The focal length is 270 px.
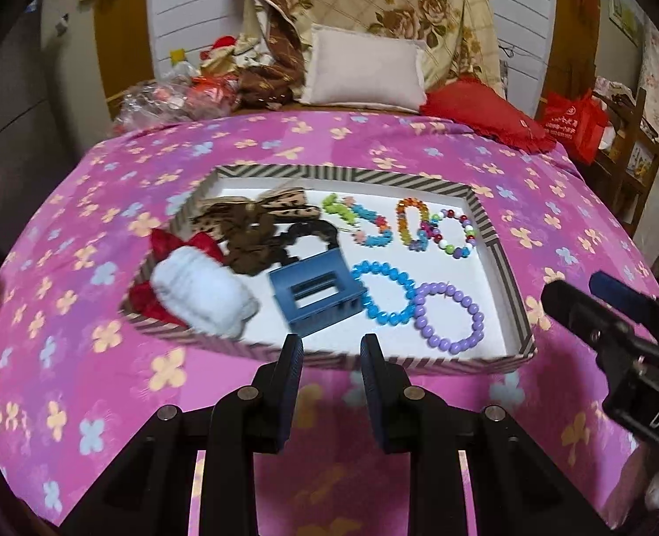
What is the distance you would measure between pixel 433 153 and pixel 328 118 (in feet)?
0.802

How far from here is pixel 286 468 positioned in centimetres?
13.9

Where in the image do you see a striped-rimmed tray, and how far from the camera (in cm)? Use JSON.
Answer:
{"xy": [342, 173], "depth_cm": 31.1}

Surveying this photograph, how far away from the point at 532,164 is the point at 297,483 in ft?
2.319

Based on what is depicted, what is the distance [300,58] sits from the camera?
0.716 meters

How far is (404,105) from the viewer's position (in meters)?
0.719

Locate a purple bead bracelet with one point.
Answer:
[480,318]

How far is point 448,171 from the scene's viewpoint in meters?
0.394

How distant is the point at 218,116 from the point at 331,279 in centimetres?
66.2

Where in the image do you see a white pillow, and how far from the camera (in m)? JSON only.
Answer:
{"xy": [363, 77], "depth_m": 0.696}

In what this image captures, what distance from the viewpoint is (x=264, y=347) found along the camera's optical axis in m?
0.162

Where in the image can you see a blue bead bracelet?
[381, 266]

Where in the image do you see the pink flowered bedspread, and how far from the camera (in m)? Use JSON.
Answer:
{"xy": [376, 144], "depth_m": 0.428}

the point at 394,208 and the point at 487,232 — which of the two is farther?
the point at 394,208

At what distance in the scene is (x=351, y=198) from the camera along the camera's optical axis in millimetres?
305

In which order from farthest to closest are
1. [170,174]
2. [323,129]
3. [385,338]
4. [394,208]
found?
[323,129] > [170,174] > [394,208] > [385,338]

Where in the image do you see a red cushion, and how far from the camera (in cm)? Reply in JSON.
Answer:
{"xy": [482, 114], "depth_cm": 56.6}

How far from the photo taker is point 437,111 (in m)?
0.648

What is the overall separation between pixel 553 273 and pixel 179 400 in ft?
1.359

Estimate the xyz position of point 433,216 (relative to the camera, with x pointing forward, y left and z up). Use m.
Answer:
(0.294, -0.121, 0.060)

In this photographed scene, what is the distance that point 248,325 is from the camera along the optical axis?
0.208 metres

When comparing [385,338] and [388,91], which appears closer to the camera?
[385,338]

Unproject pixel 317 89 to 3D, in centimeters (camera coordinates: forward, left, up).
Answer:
(72.1, 4.1, 56.5)
